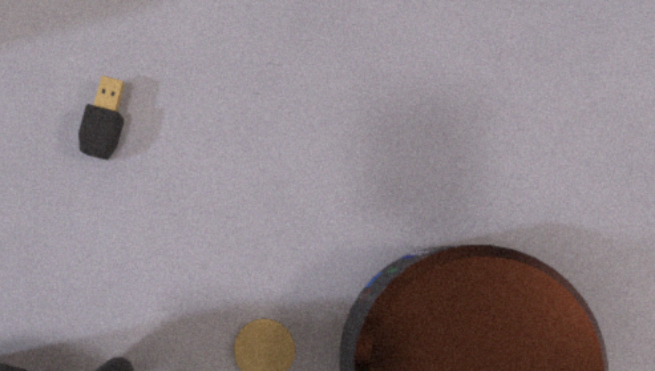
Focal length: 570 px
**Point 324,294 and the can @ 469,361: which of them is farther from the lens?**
Point 324,294.

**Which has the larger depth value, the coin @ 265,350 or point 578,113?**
Point 578,113.

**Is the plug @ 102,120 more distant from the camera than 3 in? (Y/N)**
Y.

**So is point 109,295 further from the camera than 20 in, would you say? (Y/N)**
N.

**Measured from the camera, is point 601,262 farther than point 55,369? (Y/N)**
Y.

